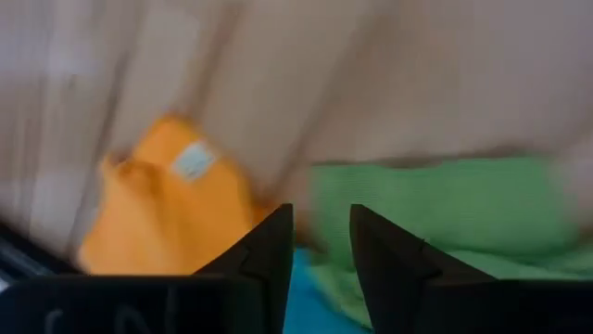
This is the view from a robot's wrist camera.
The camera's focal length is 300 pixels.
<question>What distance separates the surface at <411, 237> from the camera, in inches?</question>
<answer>The surface at <411, 237> appears at a camera distance of 3.1 inches.</answer>
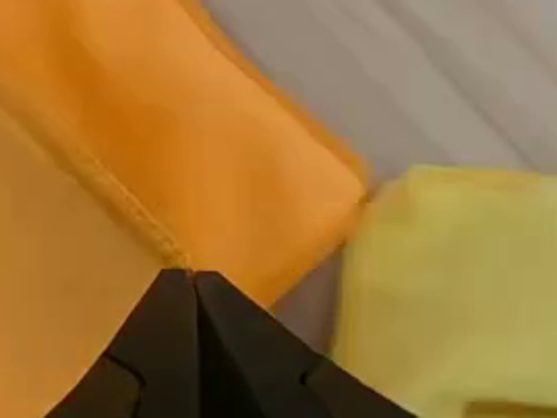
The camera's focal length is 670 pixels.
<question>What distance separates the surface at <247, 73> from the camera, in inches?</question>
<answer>The surface at <247, 73> appears at a camera distance of 7.6 inches.</answer>
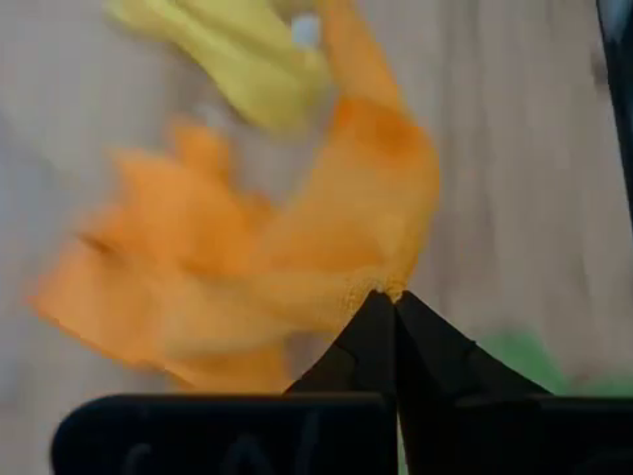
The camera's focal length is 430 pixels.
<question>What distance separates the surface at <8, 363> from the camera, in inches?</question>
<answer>The surface at <8, 363> appears at a camera distance of 14.3 inches.</answer>
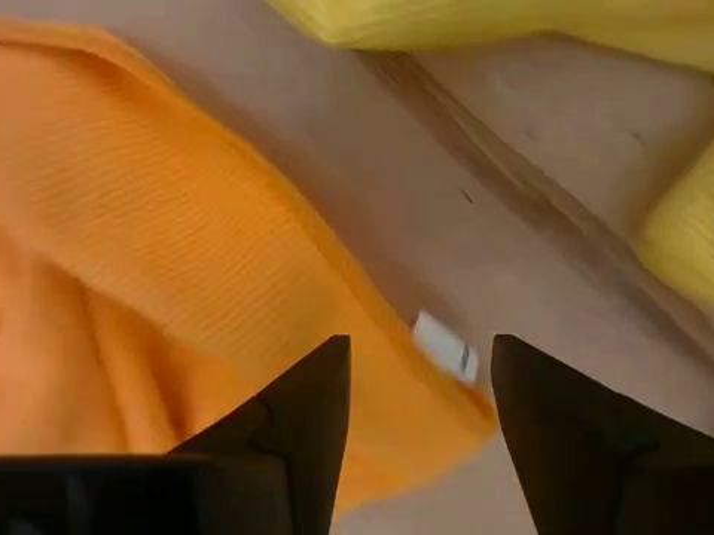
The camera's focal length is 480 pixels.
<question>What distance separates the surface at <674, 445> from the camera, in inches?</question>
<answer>The surface at <674, 445> appears at a camera distance of 2.3 inches.</answer>
